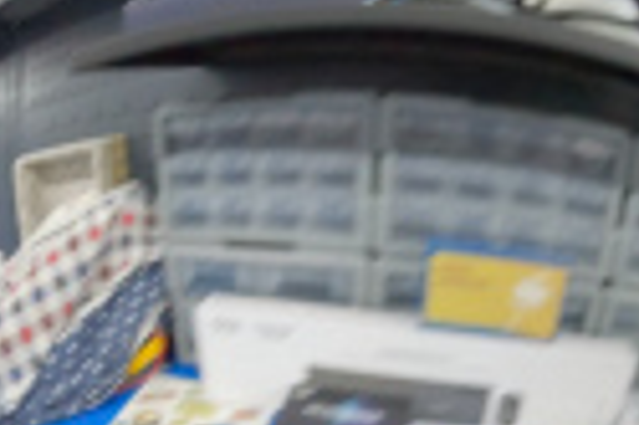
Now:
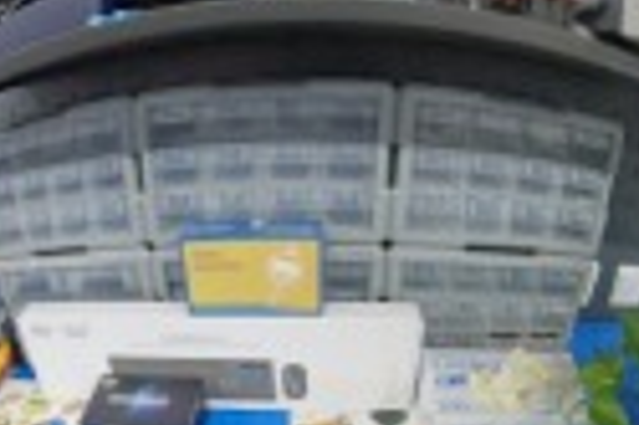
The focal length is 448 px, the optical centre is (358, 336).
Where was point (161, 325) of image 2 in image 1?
[381, 336]
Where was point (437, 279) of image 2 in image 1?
[638, 322]
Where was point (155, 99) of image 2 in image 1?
[407, 102]
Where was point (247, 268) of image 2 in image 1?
[493, 288]
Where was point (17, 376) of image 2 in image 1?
[170, 372]
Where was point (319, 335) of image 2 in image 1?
[546, 364]
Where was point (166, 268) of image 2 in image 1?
[389, 280]
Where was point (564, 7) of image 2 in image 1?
out of view
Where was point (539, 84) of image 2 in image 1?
out of view
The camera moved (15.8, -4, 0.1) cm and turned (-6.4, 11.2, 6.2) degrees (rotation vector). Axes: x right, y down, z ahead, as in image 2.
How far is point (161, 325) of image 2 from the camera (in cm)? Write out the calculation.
Match in image 1: (381, 336)
Lens distortion: too large to triangulate
Estimated depth ≈ 48.9 cm
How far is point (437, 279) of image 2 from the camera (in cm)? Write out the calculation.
Match in image 1: (638, 322)
Lens distortion: too large to triangulate
Estimated depth ≈ 55.1 cm
